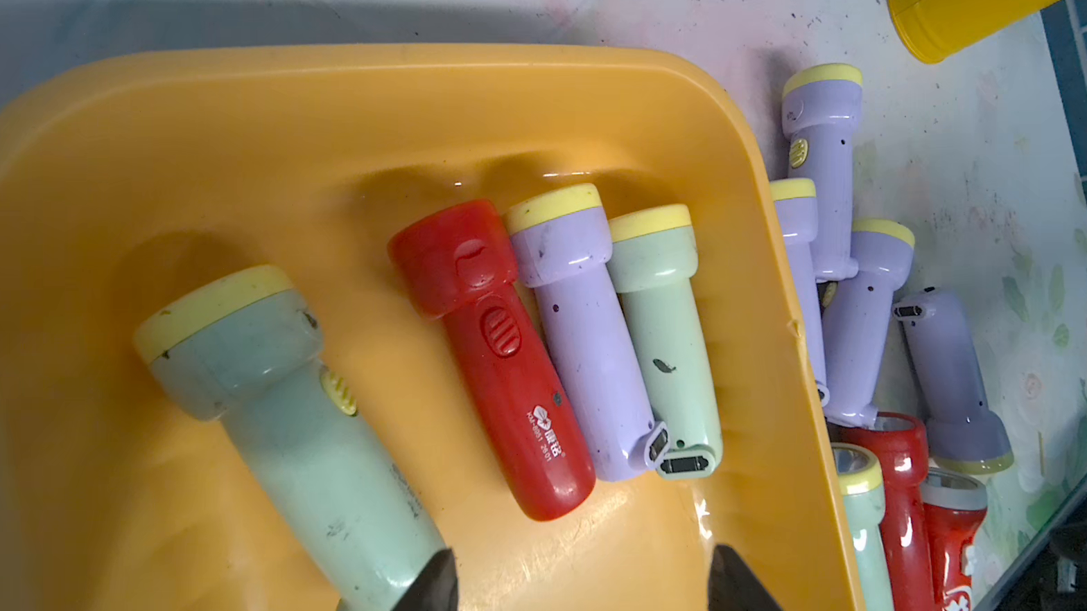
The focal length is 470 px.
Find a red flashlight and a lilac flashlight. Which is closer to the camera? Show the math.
Red flashlight: at (452, 253), depth ≈ 17.1 cm
Lilac flashlight: at (882, 238), depth ≈ 29.0 cm
Compare the depths: 17.1 < 29.0
Answer: red flashlight
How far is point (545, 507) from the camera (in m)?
0.180
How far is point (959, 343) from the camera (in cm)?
32.2
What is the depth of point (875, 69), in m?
0.369
